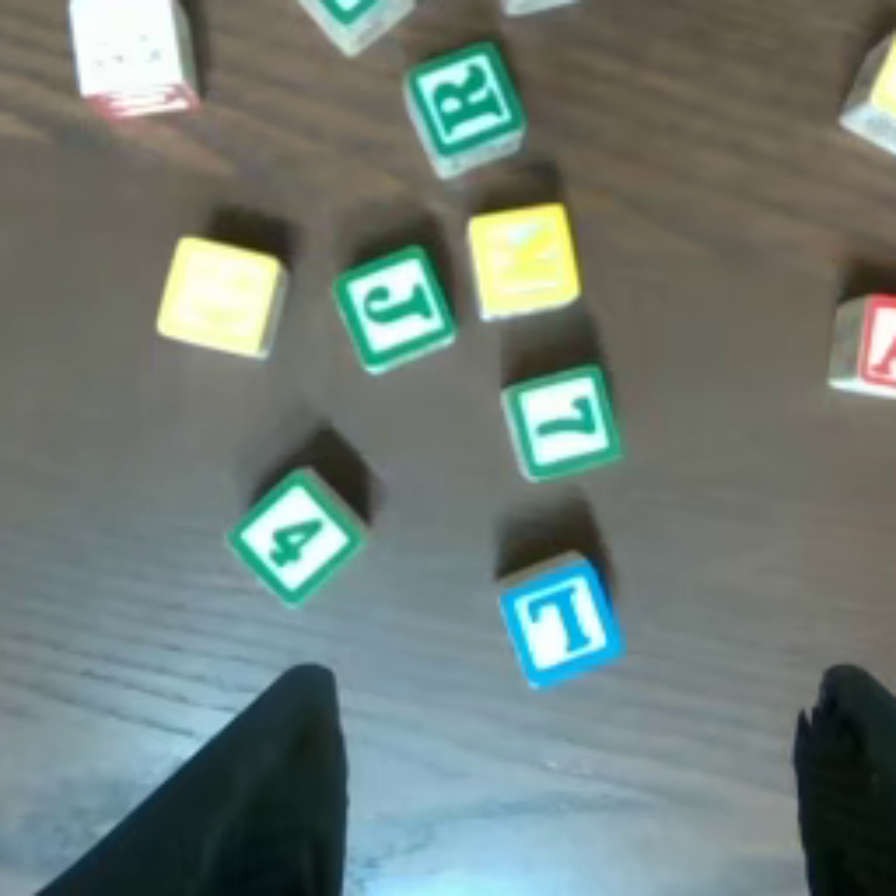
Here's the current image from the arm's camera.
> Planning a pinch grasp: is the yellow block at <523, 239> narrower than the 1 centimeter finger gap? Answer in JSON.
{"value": false}
